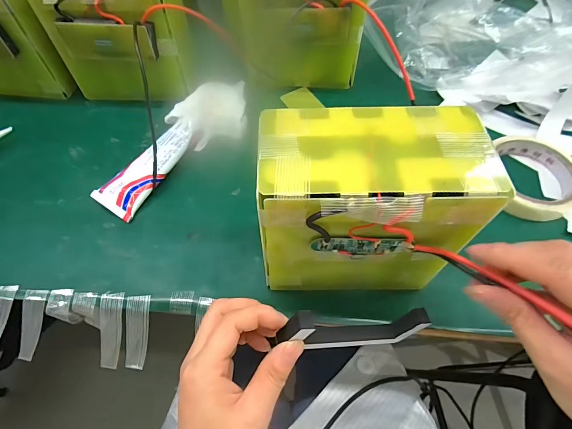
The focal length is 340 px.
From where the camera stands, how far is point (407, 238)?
21.7cm

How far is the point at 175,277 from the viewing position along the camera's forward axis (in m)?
0.313

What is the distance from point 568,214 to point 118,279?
1.446 ft

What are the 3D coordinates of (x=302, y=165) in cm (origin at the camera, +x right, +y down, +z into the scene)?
(0.9, -2.9, 19.5)

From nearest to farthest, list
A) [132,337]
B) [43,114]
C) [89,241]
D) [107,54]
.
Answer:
[132,337] < [89,241] < [107,54] < [43,114]

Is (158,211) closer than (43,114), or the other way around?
(158,211)

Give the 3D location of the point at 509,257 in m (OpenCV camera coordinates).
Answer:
(0.118, 0.022, 0.186)

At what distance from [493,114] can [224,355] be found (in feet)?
1.363

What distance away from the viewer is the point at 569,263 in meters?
0.176

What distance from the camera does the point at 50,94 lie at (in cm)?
43.7

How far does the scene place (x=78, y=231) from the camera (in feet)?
1.121

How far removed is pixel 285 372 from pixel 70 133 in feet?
1.275

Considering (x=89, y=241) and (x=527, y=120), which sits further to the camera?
(x=527, y=120)

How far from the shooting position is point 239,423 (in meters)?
0.195

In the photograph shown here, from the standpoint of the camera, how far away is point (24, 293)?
0.994ft

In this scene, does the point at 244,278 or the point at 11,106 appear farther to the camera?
the point at 11,106

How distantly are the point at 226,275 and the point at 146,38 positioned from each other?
26.7cm

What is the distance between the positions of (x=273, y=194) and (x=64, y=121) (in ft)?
1.243

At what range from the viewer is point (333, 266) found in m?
0.285

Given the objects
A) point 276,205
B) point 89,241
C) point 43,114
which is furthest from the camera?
point 43,114

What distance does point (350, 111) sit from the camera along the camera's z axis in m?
0.221

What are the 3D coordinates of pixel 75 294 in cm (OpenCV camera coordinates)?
(-19.1, 7.3, 30.0)

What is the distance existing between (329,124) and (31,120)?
41.5 centimetres
